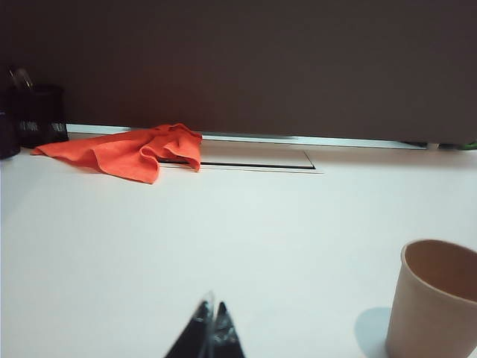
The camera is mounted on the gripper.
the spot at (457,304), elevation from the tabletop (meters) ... 0.089
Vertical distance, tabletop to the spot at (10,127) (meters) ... 0.051
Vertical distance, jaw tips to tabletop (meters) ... 0.168
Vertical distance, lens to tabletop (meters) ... 0.243
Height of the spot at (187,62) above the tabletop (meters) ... 0.161
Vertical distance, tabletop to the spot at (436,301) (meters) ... 0.086
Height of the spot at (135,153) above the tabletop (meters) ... 0.017
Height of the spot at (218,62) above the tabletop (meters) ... 0.165
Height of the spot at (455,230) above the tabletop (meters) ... 0.000
